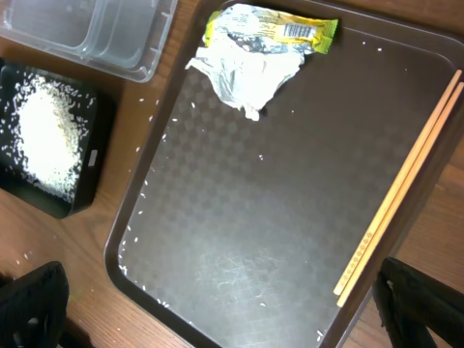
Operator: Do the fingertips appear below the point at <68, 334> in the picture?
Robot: no
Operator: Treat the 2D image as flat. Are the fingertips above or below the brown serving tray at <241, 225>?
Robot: below
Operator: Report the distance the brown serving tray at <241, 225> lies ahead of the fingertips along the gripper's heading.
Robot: about 23.4 cm
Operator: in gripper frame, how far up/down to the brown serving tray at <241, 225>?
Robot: down: 13.6 cm
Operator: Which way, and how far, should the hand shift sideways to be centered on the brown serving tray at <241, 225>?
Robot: right: 2.8 cm
